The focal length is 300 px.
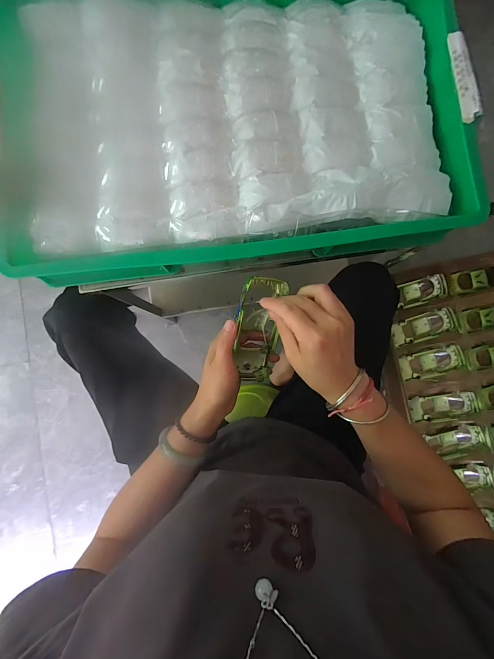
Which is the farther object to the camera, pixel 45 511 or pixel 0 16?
pixel 45 511

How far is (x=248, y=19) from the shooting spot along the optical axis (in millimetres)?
383

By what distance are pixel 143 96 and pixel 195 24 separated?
0.12 meters

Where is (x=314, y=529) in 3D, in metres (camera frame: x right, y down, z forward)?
(0.054, 0.159, 0.239)

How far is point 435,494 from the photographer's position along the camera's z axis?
322 millimetres

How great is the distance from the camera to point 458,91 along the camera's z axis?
1.146ft

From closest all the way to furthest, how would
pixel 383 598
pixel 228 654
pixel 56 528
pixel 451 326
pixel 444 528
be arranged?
pixel 228 654 → pixel 383 598 → pixel 444 528 → pixel 451 326 → pixel 56 528

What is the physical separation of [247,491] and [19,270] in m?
0.33

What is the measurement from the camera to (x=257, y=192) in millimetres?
342

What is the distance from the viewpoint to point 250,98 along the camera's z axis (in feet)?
1.20

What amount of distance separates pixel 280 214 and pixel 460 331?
1.660 ft

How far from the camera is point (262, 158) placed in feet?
1.15

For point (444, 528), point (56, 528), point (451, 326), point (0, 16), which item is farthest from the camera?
point (56, 528)

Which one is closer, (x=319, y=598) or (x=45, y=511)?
(x=319, y=598)

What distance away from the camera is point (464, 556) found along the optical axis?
0.24 metres

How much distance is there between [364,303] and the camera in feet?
1.77

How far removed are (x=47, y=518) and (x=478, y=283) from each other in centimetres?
125.0

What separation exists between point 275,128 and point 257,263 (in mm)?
161

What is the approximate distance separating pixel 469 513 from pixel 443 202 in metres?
0.35

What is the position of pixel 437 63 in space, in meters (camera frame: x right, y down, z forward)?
(0.232, -0.324, 0.366)

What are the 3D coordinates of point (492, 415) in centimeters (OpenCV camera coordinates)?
(49.7, 17.5, 61.0)

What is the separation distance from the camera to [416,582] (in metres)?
0.22

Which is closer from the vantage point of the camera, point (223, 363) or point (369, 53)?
point (223, 363)
